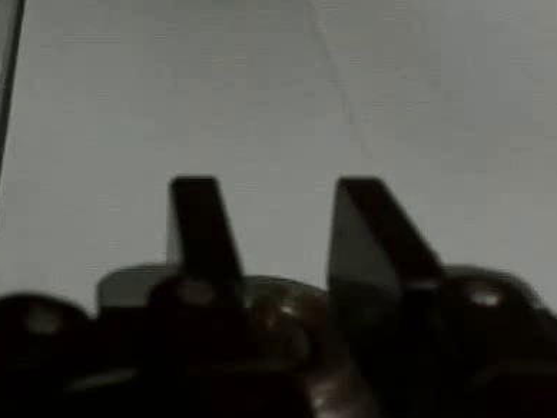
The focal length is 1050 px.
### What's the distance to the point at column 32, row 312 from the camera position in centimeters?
12 cm

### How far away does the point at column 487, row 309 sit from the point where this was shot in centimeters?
13 cm

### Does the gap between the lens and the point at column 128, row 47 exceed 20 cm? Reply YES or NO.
YES

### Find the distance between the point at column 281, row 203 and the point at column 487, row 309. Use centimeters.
22 cm

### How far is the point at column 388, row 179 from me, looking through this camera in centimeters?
39 cm

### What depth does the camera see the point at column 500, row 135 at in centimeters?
44 cm

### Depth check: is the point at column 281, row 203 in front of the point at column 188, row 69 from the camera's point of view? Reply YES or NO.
YES

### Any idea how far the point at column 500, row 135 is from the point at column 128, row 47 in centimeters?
15 cm

